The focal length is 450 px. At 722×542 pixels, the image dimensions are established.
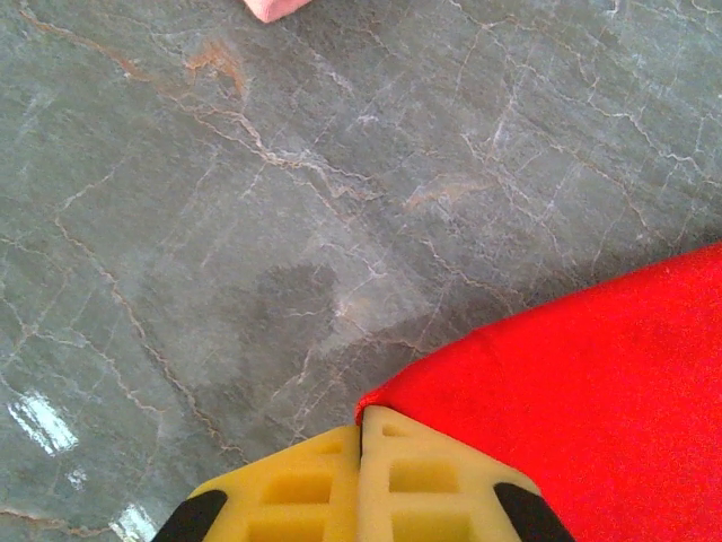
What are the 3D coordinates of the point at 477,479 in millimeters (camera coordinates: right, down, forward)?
(18, 31, 65)

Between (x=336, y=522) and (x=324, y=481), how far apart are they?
1.4cm

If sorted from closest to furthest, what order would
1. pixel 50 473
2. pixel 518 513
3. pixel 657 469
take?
pixel 518 513, pixel 50 473, pixel 657 469

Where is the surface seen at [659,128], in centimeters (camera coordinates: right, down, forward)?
(10.6, -5.0, 15.3)

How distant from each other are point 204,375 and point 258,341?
0.057 feet

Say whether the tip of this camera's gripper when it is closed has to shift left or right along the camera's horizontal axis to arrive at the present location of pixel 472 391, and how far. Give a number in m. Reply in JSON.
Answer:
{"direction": "right", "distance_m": 0.033}

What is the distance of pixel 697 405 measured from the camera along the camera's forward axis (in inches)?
5.57

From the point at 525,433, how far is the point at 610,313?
4.6cm

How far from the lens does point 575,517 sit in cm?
13.4

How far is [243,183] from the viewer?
12.8cm

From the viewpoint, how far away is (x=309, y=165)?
0.13 metres

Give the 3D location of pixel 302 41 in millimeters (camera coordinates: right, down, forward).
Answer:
(-16, -70, 134)

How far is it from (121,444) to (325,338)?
6.1 cm

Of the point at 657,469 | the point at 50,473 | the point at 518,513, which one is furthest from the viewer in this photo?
the point at 657,469

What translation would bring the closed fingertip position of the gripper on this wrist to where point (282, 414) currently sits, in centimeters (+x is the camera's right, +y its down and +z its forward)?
(-2.2, 0.6, 3.2)

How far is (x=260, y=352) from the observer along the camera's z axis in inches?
4.94

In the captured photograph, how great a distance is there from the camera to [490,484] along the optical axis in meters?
0.06

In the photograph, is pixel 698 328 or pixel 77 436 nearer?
pixel 77 436

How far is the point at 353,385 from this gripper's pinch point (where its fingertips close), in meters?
0.04

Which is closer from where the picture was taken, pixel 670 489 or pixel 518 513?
pixel 518 513

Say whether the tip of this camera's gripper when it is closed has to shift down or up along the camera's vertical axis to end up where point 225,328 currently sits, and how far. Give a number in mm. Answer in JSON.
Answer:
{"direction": "up", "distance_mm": 19}

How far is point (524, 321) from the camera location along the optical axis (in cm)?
13.5

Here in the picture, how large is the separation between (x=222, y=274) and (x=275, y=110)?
0.05 m

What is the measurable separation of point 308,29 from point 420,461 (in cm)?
12.5

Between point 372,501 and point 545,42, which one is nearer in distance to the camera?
point 372,501

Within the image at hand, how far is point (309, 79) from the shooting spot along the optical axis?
0.439 feet

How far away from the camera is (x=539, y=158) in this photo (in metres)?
0.14
